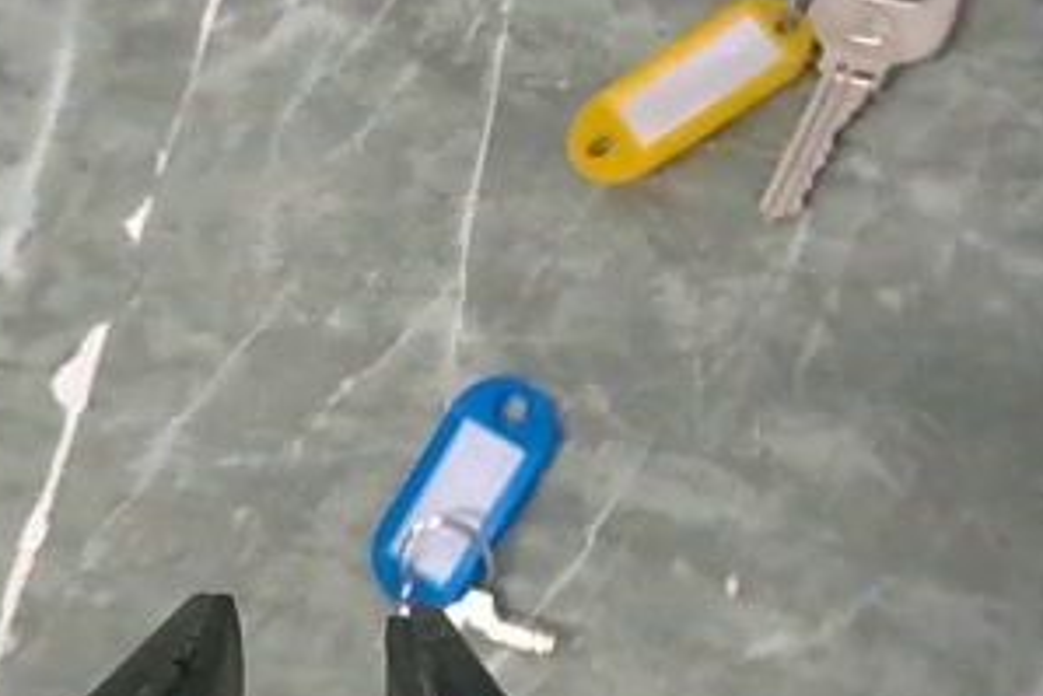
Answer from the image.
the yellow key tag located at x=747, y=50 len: 4.8 centimetres
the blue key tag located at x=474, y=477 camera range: 26.3 centimetres
